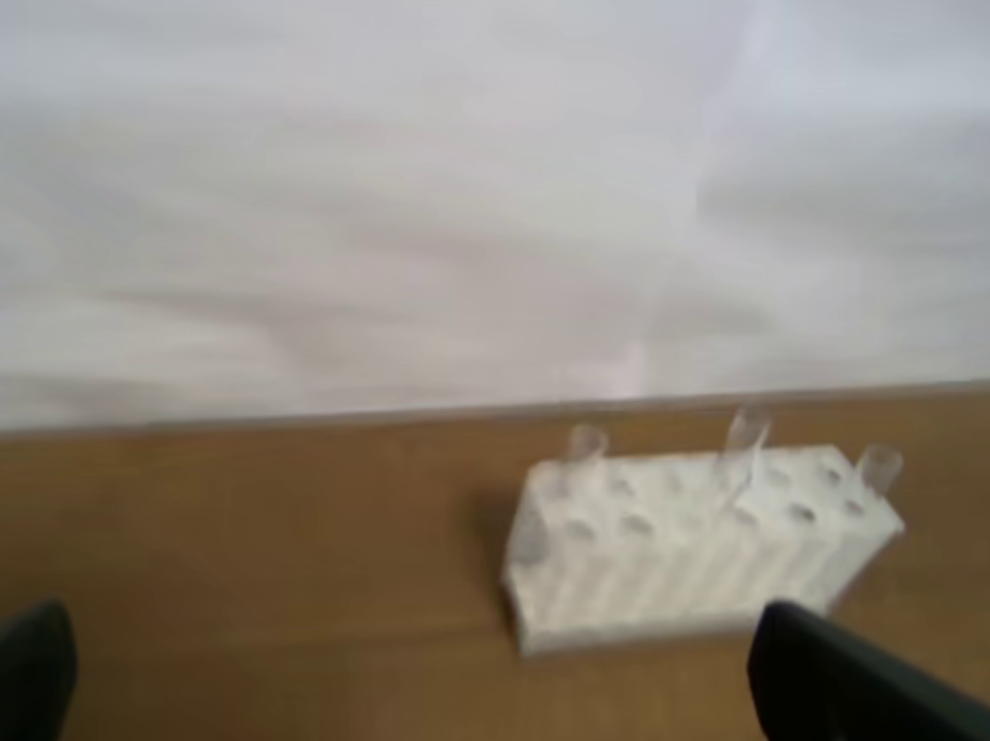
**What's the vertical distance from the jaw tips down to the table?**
I'd estimate 26.0 centimeters.

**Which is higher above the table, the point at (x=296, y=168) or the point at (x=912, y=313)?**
The point at (x=296, y=168) is higher.

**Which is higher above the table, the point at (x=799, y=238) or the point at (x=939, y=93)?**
It's the point at (x=939, y=93).

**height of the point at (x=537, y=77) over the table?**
It's 23.8 centimeters up.

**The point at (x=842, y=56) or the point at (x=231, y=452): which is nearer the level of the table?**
The point at (x=231, y=452) is lower.

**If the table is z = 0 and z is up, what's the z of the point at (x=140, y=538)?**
It's 0.0 centimeters up.

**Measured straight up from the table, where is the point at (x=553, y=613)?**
Its height is 2.4 centimeters.

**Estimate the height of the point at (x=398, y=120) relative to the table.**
It's 21.4 centimeters up.

